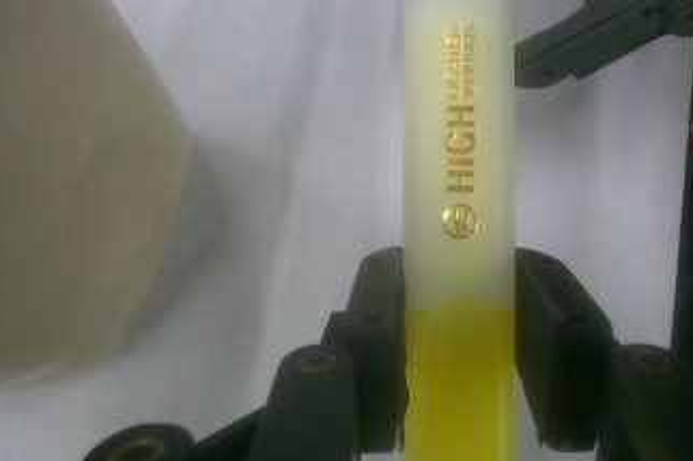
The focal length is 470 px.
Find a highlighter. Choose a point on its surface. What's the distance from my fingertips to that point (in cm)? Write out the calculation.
Where the fingertips would meet: at (453, 289), depth ~ 11.4 cm
Highlighter: at (459, 39), depth ~ 8.3 cm
Ahead = object depth - fingertip depth = 8.3 - 11.4 = -3.1 cm
Right of the fingertips ~ -0.1 cm
Down from the fingertips ~ -4.7 cm
Distance = sqrt(ahead**2 + right**2 + down**2) = sqrt((-3.1)**2 + (-0.1)**2 + (-4.7)**2) = 5.6 cm
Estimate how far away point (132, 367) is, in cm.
12.8
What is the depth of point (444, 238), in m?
0.09
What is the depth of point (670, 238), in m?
0.17
